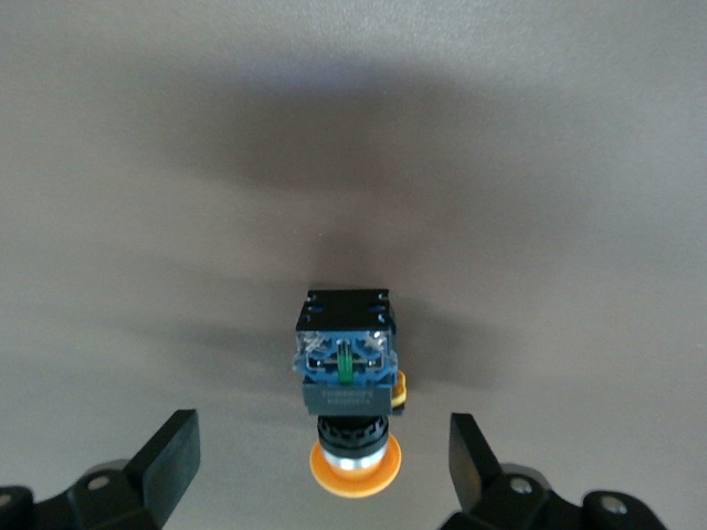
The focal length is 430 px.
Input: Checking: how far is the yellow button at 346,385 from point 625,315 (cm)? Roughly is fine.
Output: About 11 centimetres, straight-line.
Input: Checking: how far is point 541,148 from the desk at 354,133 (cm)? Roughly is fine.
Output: About 6 centimetres, straight-line.
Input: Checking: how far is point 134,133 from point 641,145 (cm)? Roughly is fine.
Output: About 17 centimetres, straight-line.
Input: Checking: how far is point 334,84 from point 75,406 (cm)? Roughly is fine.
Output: About 19 centimetres, straight-line.
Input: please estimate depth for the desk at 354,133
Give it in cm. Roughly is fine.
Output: I'd say 14 centimetres.
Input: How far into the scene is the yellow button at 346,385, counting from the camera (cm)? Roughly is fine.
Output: About 15 centimetres.
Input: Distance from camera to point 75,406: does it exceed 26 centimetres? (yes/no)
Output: no
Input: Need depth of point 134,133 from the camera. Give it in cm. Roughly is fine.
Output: 14 centimetres.
